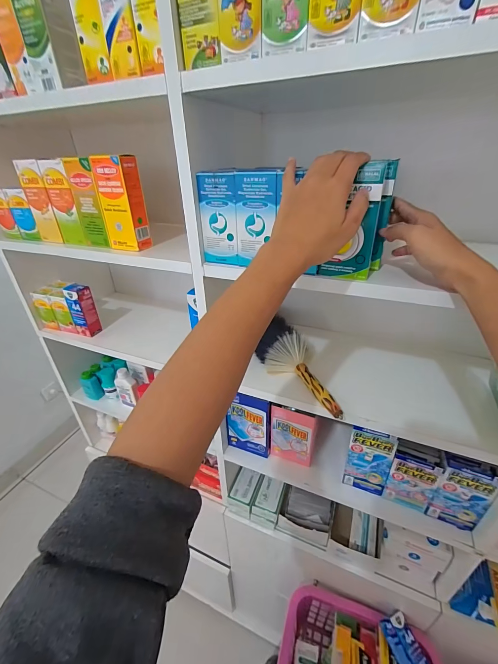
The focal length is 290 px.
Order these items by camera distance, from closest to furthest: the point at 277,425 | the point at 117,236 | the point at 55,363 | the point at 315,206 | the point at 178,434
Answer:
the point at 178,434 < the point at 315,206 < the point at 117,236 < the point at 277,425 < the point at 55,363

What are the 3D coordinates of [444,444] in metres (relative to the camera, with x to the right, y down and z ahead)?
(0.280, 0.161, 0.419)

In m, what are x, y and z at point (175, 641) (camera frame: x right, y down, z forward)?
(-0.247, 1.033, 0.977)

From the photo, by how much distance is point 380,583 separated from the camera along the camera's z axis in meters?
0.63

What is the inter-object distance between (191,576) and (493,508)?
104.1 centimetres

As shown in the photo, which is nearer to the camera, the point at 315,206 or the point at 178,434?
the point at 178,434

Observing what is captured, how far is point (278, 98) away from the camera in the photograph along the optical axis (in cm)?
49.9

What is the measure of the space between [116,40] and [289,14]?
0.691 feet

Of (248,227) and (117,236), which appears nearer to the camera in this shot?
(248,227)

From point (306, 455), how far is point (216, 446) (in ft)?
0.64

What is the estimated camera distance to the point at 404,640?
0.59m

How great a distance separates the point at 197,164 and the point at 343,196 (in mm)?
297

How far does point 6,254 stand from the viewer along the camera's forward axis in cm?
62.4

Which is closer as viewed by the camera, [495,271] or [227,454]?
[495,271]

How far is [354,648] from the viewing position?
611mm

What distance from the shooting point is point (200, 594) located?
106.5cm

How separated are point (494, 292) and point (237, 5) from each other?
0.36 meters

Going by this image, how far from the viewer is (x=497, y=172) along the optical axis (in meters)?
0.43

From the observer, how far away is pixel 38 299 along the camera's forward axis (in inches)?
26.89

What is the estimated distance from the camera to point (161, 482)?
0.18m

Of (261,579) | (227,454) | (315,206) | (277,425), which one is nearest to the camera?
(315,206)

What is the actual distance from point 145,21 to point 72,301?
1.646 feet

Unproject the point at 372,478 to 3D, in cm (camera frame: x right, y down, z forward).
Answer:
(23.4, 27.8, 55.4)
